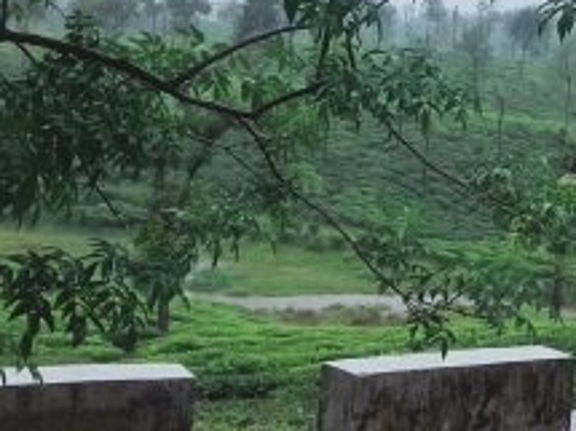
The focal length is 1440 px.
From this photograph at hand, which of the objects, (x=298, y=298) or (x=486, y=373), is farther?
(x=298, y=298)

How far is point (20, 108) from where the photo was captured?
123 inches

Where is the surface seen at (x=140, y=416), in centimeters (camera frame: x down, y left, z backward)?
(109, 79, -813)

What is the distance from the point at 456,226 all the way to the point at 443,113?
121ft

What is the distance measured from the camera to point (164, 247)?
378cm

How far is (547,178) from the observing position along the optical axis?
4485mm

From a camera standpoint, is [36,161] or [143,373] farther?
[143,373]

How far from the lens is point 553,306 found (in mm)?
25870

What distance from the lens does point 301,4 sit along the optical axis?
3305mm

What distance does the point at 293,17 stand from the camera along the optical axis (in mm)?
3374

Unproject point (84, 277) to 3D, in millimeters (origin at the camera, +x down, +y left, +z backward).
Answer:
(123, 405, -3017)

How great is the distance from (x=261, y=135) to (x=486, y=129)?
4489 cm

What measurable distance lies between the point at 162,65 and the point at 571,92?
5099 cm

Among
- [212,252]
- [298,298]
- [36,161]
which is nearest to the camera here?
[36,161]

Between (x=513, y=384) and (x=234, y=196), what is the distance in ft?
17.6

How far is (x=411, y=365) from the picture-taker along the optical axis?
8629mm

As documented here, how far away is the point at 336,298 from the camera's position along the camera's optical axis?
35499 millimetres

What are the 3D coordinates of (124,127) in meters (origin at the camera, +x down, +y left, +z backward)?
(-0.20, 0.36, -3.29)

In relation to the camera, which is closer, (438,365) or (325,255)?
(438,365)

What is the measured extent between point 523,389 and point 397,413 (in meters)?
0.92

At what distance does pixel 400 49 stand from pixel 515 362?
5335 millimetres

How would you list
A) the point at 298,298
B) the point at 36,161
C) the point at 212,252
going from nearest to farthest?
the point at 36,161 < the point at 212,252 < the point at 298,298

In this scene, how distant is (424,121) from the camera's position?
383 centimetres
